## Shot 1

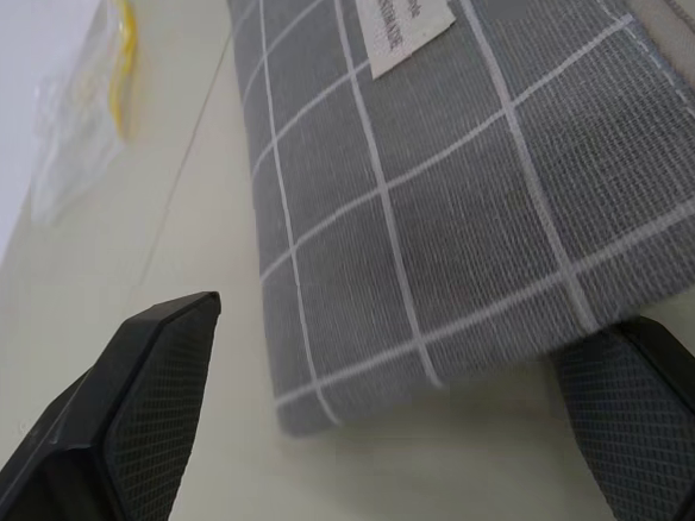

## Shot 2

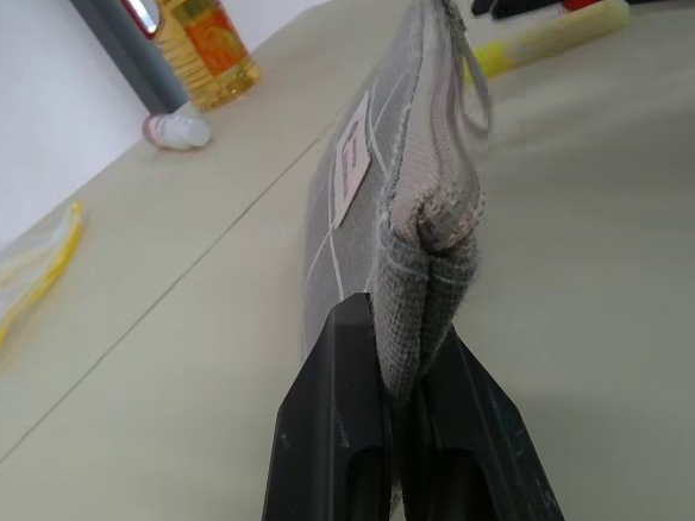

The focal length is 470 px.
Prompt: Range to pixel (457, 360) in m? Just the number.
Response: 0.068

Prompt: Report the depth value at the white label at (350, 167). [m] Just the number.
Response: 0.154

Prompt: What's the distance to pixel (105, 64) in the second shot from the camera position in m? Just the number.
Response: 0.844

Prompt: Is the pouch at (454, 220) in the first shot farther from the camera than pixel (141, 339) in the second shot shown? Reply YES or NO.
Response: NO

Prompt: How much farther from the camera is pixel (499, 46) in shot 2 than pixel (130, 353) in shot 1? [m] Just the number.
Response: 0.256

